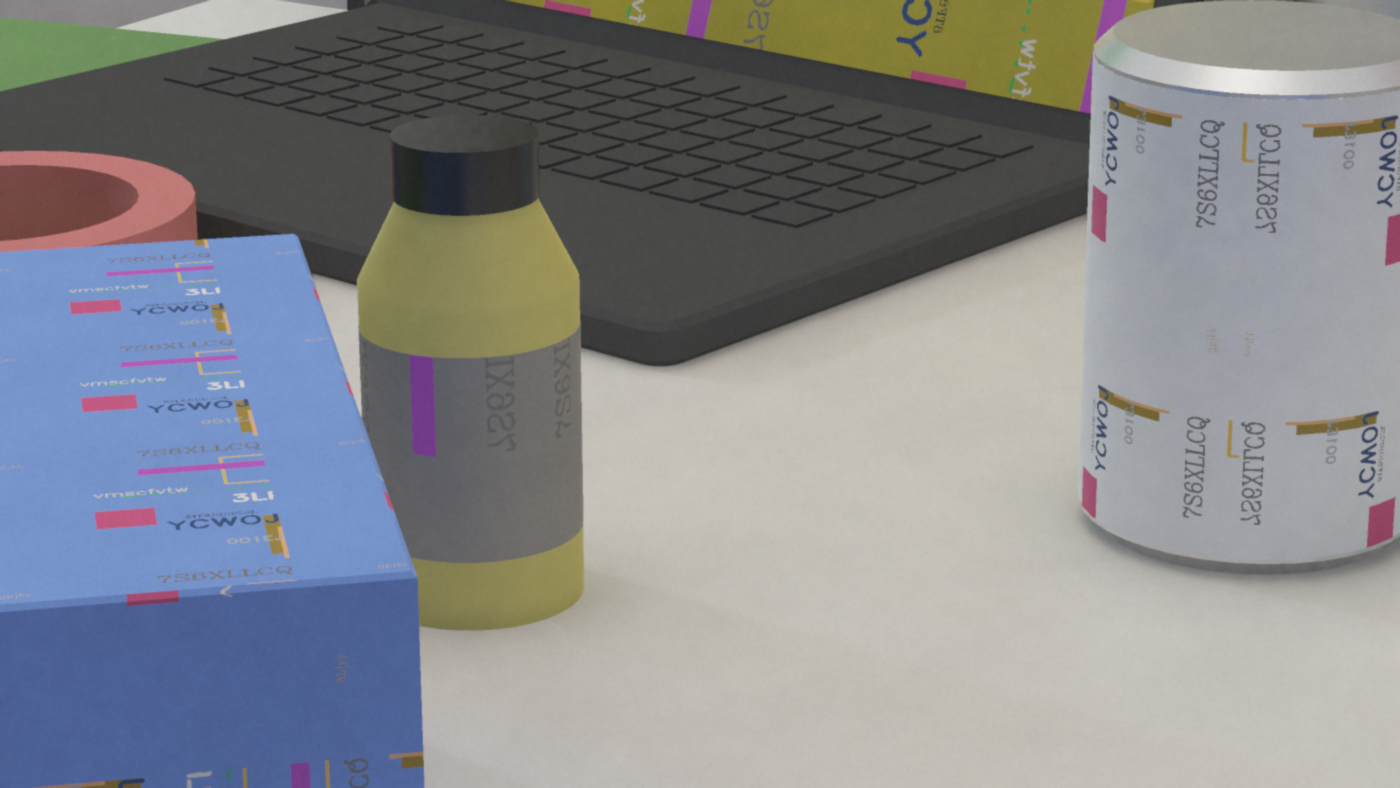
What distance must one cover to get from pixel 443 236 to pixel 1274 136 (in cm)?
16.9

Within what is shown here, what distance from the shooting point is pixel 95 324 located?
583 millimetres

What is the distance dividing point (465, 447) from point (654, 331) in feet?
0.57

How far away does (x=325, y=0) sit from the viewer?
3140mm

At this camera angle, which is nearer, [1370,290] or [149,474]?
[149,474]

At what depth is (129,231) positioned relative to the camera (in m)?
0.89

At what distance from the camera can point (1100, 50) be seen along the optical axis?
72.1cm

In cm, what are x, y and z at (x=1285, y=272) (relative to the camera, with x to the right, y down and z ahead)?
(12.0, -2.5, 70.0)

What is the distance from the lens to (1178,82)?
0.70 m

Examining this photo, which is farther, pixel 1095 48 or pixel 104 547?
pixel 1095 48

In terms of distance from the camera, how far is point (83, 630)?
1.537 ft

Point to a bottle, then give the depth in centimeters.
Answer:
(476, 375), 68.1 centimeters

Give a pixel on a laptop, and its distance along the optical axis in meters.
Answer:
[645, 139], 1.023 meters

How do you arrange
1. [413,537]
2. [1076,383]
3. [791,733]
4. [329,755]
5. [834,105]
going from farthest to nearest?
[834,105] → [1076,383] → [413,537] → [791,733] → [329,755]

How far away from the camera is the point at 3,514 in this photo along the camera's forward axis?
1.633 ft

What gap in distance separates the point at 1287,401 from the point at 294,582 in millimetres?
297

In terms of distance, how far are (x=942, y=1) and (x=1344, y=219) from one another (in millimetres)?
368

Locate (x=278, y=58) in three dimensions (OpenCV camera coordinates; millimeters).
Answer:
(-138, -110, 1119)

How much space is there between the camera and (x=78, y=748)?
474 mm
